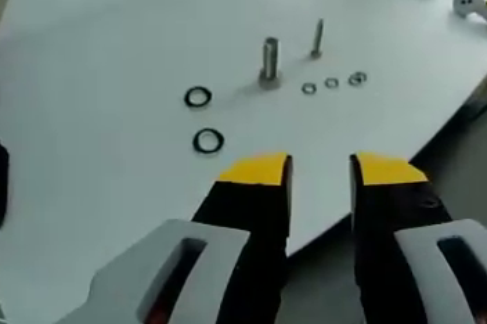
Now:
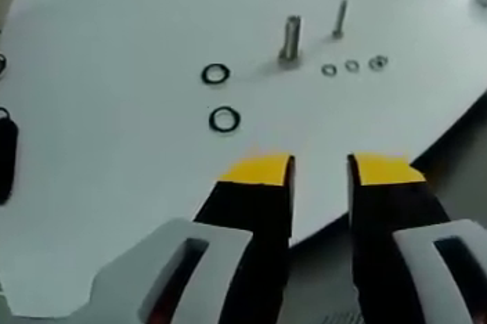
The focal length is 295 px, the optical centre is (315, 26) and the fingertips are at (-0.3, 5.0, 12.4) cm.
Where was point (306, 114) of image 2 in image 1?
[288, 132]
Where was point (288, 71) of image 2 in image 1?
[268, 91]
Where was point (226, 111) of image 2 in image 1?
[209, 133]
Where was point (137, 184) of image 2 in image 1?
[125, 205]
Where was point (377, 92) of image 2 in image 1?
[357, 107]
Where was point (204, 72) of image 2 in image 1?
[186, 96]
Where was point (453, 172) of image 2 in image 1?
[438, 182]
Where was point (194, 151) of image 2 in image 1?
[178, 173]
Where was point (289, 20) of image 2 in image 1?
[267, 41]
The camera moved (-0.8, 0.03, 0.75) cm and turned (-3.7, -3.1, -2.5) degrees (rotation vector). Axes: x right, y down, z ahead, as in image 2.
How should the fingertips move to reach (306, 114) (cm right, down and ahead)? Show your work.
Same point in image 1: (288, 132)
Lens distortion: small
Corrected for the turn = (288, 132) rotated by (3.7, 3.1, 2.5) degrees = (300, 110)
Disparity in x = 300 − 306 = -6 px, too small to triangulate
Depth by eye ≈ 32.4 cm
Right of the camera ≈ -1.1 cm
Down from the camera ≈ 10.0 cm
From the fingertips = (right, down, depth) − fingertips = (-1.1, 10.0, 32.4) − (-0.3, 5.0, 12.4) = (-0.8, 5.0, 20.0) cm
Is that point where the fingertips would close? no
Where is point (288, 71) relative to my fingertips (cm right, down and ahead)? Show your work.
Same point in image 1: (268, 91)
Lens distortion: small
Corrected for the turn = (268, 91) rotated by (3.7, 3.1, 2.5) degrees = (282, 69)
Disparity in x = 282 − 288 = -6 px, too small to triangulate
Depth by eye ≈ 37.0 cm
Right of the camera = (x − centre x) × depth / focal length = (288 − 315) × 37.0 / 295 = -3.4 cm
Down from the camera = (y − centre y) × depth / focal length = (71 − 26) × 37.0 / 295 = 5.6 cm
From the fingertips = (right, down, depth) − fingertips = (-3.4, 5.6, 37.0) − (-0.3, 5.0, 12.4) = (-3.1, 0.6, 24.6) cm
Is that point where the fingertips would close? no
